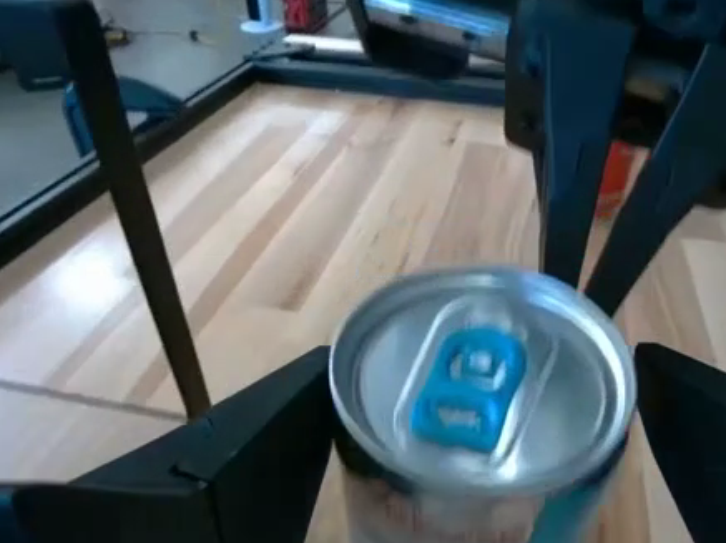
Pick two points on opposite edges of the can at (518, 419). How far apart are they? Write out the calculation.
Actual span ≈ 4.7 cm
Endpoints: (341, 419), (630, 419)
Apparent span = 630 - 341 = 289 px
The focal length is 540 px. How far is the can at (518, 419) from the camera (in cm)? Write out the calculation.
Depth = focal length × actual span / apparent span = 540 × 4.7 / 289 = 8.8 cm
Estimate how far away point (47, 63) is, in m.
2.776
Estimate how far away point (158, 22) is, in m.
3.742
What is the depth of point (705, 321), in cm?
30.2
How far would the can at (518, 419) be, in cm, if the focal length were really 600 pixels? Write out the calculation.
Depth = focal length × actual span / apparent span = 600 × 4.7 / 289 = 9.8 cm
